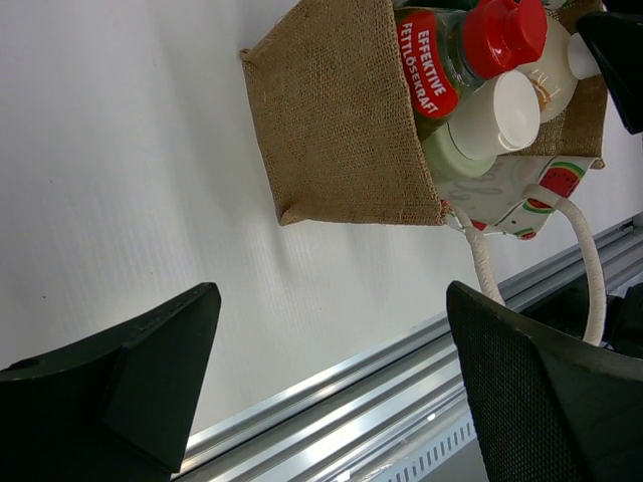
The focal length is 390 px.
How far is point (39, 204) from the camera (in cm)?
24.0
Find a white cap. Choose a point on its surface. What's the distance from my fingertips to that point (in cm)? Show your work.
Where the fingertips would meet: at (329, 292), depth ~ 14.9 cm
White cap: at (496, 123), depth ~ 22.0 cm
Forward = object depth - fingertip depth = 22.0 - 14.9 = 7.1 cm
Right of the fingertips ~ 9.5 cm
Down from the fingertips ~ -8.6 cm
Straight-line distance = sqrt(forward**2 + right**2 + down**2) = sqrt(7.1**2 + 9.5**2 + (-8.6)**2) = 14.6 cm
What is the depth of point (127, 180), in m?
0.264
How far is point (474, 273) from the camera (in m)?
0.456
